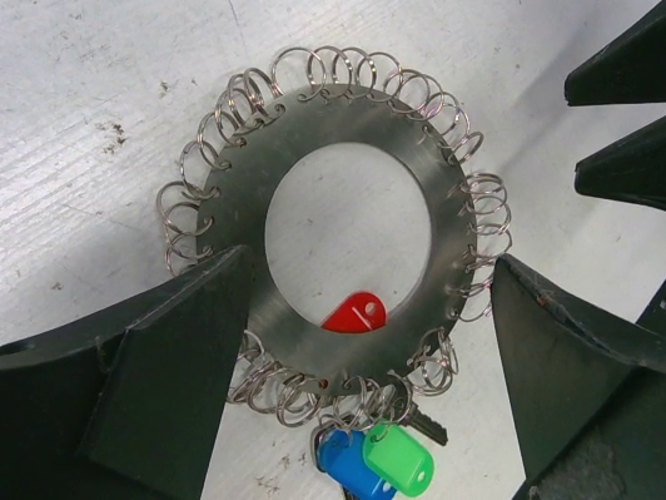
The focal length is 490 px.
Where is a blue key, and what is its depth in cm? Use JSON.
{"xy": [341, 459], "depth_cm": 21.4}
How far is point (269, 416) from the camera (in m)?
0.20
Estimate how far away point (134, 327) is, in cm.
8.5
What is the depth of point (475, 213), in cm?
25.9
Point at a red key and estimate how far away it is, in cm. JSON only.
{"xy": [362, 312], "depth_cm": 22.7}
